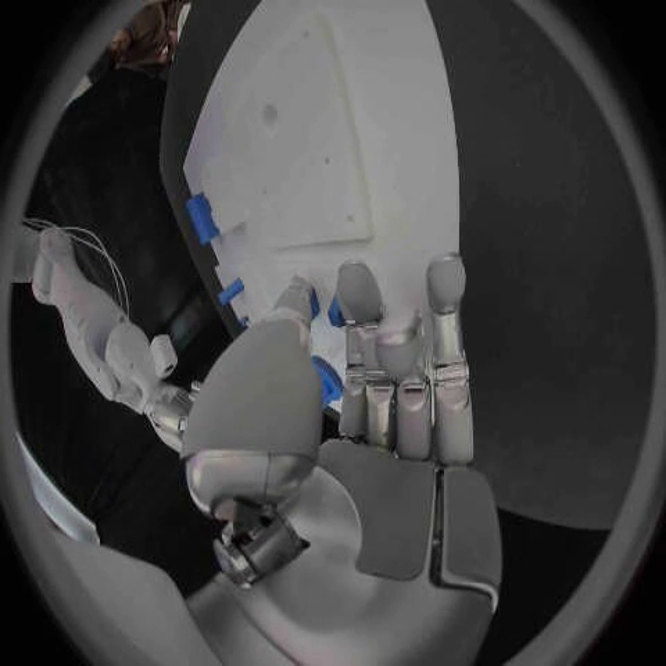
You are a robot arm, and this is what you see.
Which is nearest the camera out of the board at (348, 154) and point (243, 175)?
The board at (348, 154), I think.
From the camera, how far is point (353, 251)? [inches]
5.0 in from the camera.
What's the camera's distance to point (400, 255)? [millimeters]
Somewhere near 109 mm.
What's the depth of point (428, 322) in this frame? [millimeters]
Maybe 118 mm.
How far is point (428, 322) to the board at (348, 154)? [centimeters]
9.6 cm or so.
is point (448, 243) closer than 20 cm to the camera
Yes
